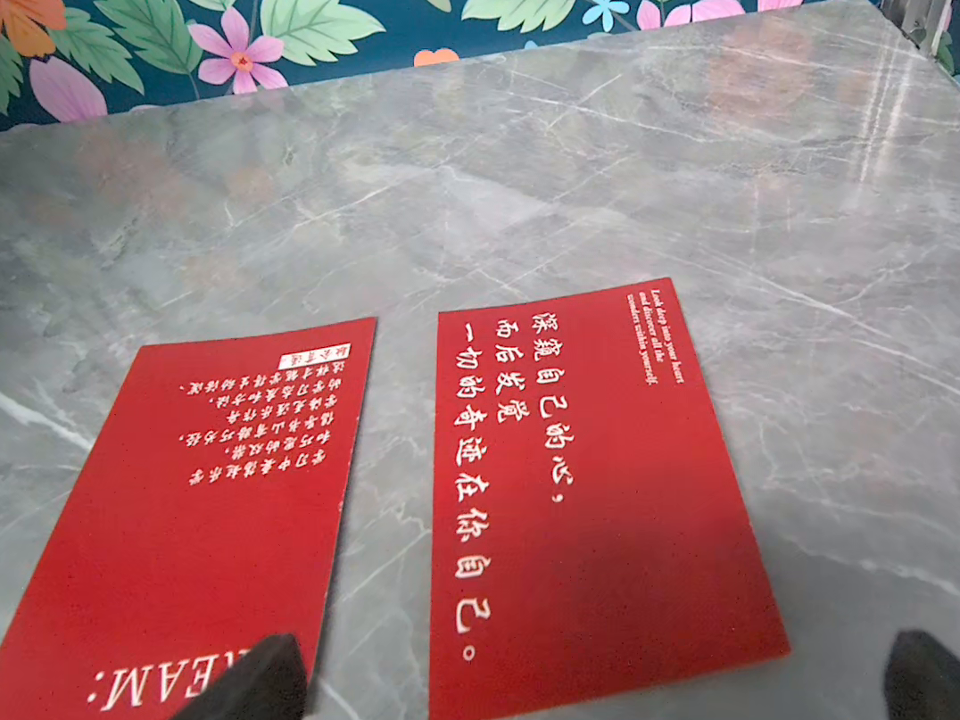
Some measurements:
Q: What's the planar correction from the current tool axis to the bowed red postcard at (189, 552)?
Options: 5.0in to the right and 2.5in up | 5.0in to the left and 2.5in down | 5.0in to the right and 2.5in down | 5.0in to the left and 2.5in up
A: 5.0in to the left and 2.5in down
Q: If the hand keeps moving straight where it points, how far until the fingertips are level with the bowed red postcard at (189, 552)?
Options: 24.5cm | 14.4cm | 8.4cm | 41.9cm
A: 8.4cm
